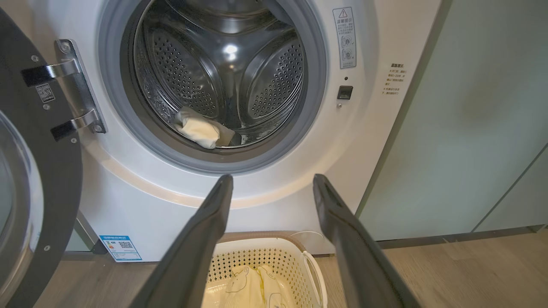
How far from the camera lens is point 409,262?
0.64m

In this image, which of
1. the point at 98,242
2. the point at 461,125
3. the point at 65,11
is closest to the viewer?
the point at 65,11

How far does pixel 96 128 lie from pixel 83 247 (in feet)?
1.18

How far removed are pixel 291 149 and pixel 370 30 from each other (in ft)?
0.74

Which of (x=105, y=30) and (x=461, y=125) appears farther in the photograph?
(x=461, y=125)

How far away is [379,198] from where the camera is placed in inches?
18.94

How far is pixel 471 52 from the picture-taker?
0.31m

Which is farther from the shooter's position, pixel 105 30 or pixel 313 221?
pixel 313 221

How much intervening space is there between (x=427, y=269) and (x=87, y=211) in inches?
36.30

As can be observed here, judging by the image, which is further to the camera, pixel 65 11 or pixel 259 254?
pixel 259 254

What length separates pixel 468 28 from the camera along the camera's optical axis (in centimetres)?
28.4

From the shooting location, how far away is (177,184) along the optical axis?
42.5cm

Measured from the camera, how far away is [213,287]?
0.53m

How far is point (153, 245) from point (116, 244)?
0.09m

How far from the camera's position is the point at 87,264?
56.6cm

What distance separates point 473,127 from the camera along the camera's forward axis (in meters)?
0.39

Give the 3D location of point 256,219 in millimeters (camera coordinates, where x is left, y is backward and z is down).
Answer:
(42, -481, 128)

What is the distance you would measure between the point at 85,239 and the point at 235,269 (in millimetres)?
375

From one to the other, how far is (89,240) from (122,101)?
1.308 ft

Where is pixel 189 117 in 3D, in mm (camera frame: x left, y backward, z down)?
(181, -441, -100)

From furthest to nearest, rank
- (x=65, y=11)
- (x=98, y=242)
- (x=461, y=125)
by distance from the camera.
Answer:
1. (x=98, y=242)
2. (x=461, y=125)
3. (x=65, y=11)

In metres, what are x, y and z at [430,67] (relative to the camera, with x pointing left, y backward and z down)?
(-0.244, -0.315, -0.152)

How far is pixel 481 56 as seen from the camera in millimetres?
311
